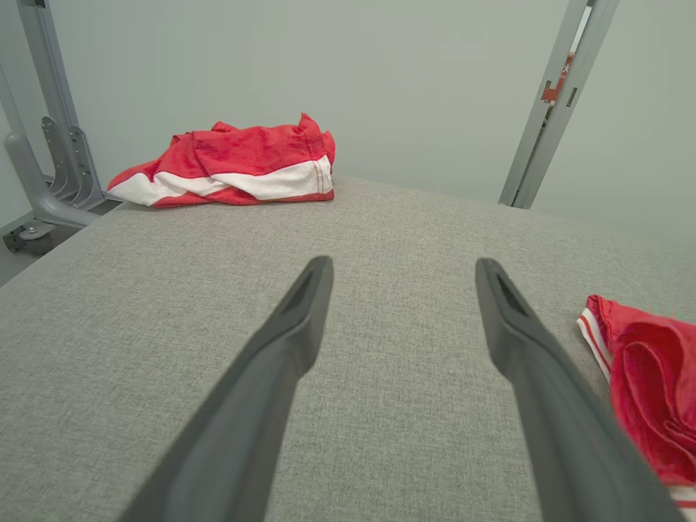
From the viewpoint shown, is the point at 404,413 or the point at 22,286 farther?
the point at 22,286

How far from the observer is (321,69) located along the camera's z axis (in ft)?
2.205

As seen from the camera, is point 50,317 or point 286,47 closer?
point 50,317

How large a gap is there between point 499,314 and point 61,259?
1.170ft

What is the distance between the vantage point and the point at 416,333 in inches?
9.89

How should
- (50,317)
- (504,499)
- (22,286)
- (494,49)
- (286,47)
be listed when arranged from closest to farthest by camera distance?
(504,499) < (50,317) < (22,286) < (494,49) < (286,47)

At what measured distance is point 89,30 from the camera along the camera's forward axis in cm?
71.9

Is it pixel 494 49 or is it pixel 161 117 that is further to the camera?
pixel 161 117

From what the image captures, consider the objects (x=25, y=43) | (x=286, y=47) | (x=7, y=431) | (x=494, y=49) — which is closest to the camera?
(x=7, y=431)

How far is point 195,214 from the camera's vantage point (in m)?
0.363

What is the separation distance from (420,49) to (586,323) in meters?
0.571

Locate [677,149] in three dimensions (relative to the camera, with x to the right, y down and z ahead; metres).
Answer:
(0.658, -0.223, 0.609)

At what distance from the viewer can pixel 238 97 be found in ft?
2.419

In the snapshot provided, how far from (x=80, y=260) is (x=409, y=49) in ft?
1.955

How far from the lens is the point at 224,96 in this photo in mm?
742

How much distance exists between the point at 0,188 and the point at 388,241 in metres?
0.826

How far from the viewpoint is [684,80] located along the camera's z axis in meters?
0.544

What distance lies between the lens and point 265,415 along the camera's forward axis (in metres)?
0.068

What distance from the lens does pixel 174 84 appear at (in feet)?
2.457

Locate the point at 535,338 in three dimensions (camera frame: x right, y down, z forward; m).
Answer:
(0.040, 0.017, 0.072)

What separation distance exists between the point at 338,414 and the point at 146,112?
83.8 centimetres

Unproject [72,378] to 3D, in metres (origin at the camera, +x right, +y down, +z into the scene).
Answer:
(-0.158, 0.068, 0.219)

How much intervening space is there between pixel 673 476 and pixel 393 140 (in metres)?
0.673
